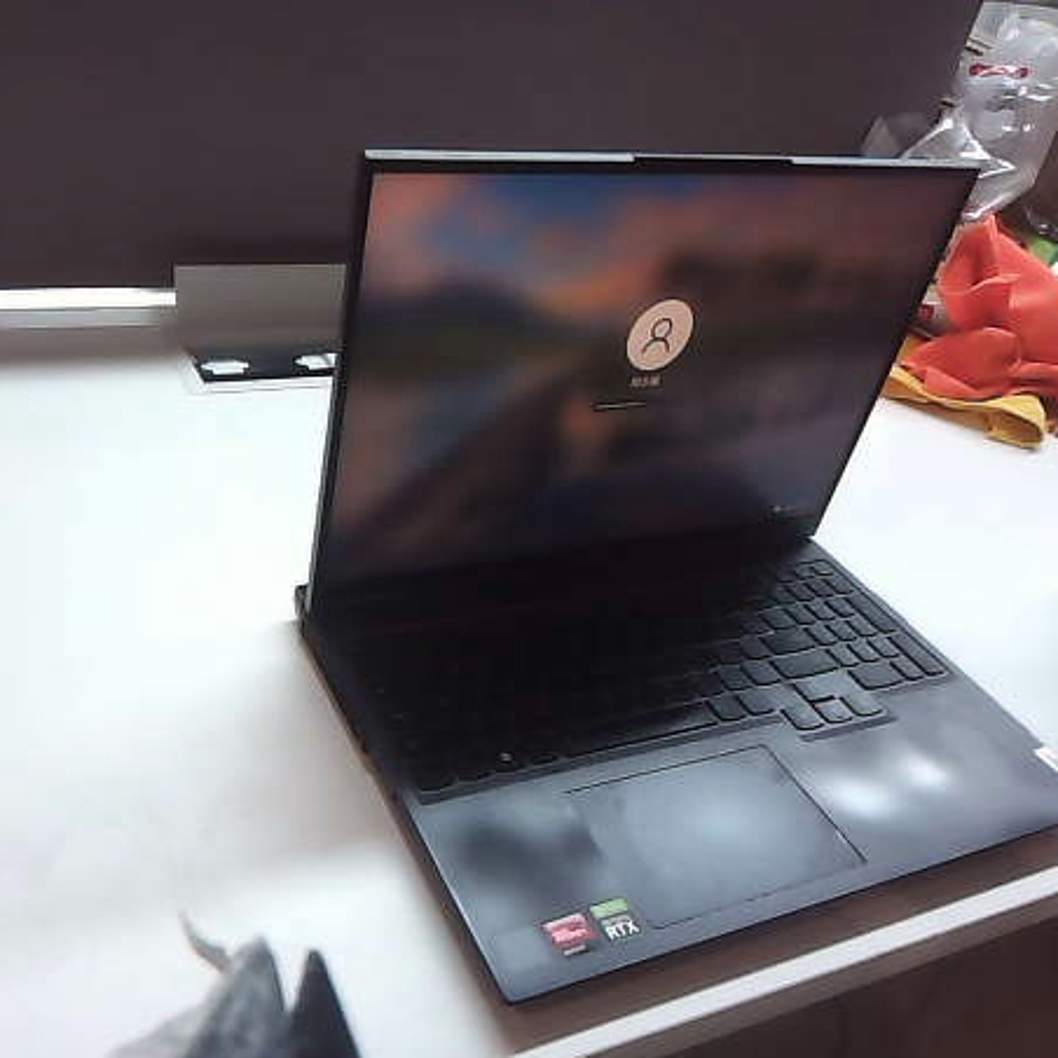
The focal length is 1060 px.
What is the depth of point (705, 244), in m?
0.53
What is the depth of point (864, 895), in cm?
49.7
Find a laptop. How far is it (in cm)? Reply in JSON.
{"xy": [654, 731], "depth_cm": 54.2}
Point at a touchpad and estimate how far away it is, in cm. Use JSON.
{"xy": [717, 832], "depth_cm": 49.5}
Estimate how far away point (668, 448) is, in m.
0.61
